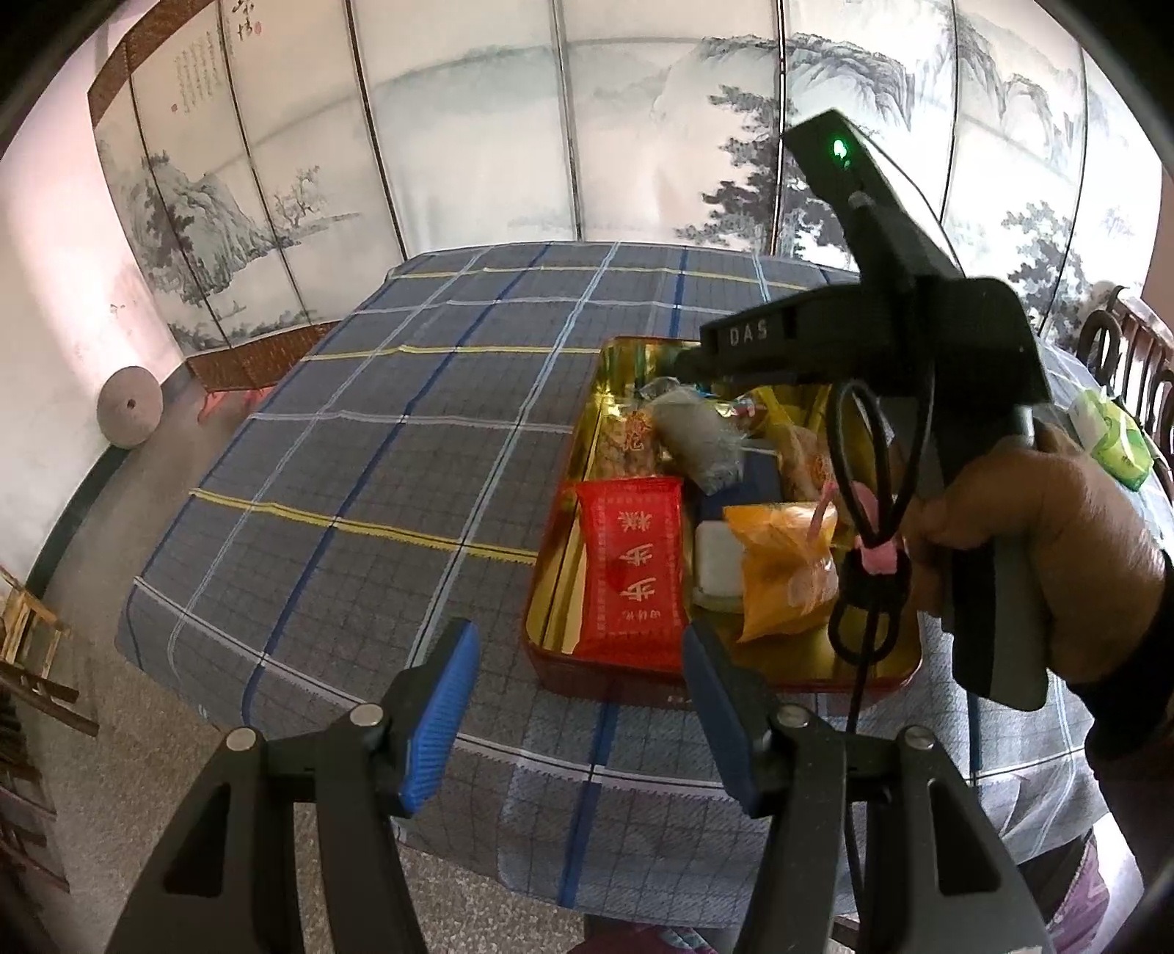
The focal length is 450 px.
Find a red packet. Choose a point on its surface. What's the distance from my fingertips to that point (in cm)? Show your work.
Where the fingertips would meet: at (577, 623), depth ≈ 13.1 cm
Red packet: at (633, 617), depth ≈ 20.8 cm
Forward = object depth - fingertip depth = 20.8 - 13.1 = 7.7 cm
Right of the fingertips ≈ 2.6 cm
Down from the fingertips ≈ 1.8 cm
Distance = √(forward² + right² + down²) = √(7.7² + 2.6² + 1.8²) = 8.3 cm
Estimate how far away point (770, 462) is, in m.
0.265
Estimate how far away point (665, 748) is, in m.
0.180
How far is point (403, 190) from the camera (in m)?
0.921
